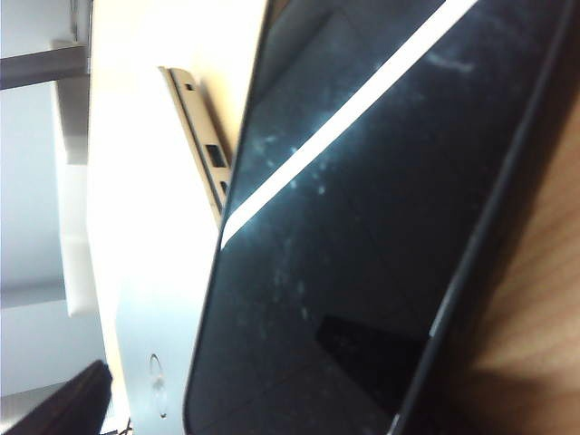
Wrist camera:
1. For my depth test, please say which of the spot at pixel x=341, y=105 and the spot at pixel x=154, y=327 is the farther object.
The spot at pixel x=154, y=327
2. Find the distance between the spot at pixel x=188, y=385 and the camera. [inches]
~5.5 inches
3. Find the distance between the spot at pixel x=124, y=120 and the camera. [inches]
~14.0 inches
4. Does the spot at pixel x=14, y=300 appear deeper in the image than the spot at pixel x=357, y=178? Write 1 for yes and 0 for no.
1
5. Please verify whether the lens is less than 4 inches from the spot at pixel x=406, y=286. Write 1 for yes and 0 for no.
1
